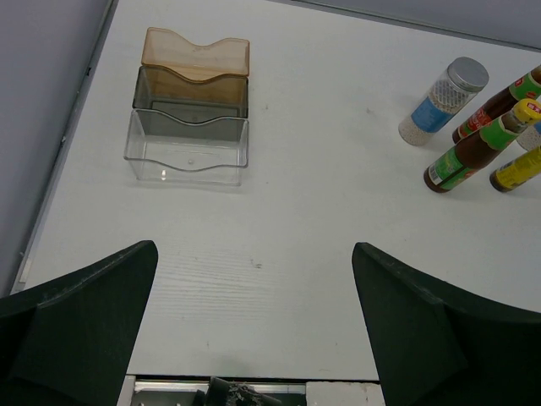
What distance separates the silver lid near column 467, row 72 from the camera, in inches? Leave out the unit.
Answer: 18.0
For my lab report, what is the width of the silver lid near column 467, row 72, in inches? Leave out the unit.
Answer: 2.1
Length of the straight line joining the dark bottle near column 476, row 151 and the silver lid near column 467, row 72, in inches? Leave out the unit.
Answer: 4.4
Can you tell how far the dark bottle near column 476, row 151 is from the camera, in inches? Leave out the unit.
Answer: 17.9
